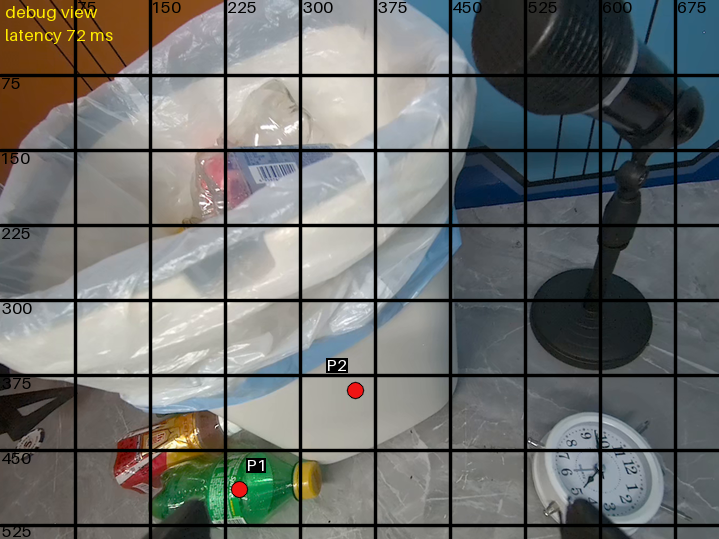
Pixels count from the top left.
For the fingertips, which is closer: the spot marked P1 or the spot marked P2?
It's the spot marked P2 that's closer.
